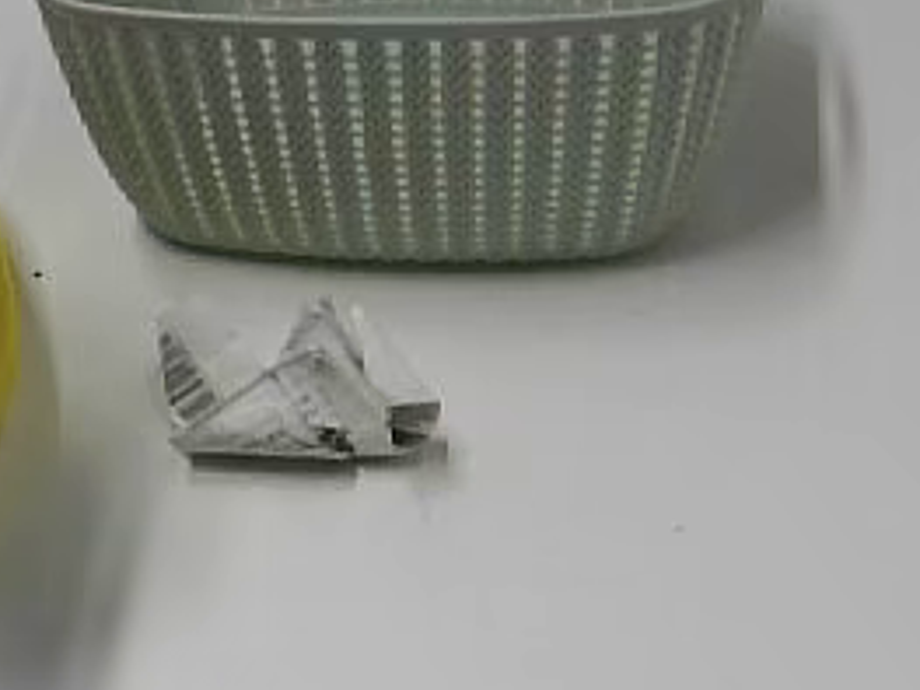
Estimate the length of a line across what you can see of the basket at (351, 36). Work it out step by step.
True size ≈ 18.4 cm
Edges: (54, 40), (746, 40)
Size in pixels = 746 - 54 = 692 px
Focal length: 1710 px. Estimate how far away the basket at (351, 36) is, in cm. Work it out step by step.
Distance = focal length × true size / size in pixels = 1710 × 18.4 / 692 = 45.5 cm
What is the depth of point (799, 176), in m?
0.523
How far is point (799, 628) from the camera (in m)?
0.416
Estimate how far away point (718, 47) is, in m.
0.444
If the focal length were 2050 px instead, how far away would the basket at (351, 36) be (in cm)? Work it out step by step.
Distance = focal length × true size / size in pixels = 2050 × 18.4 / 692 = 54.5 cm
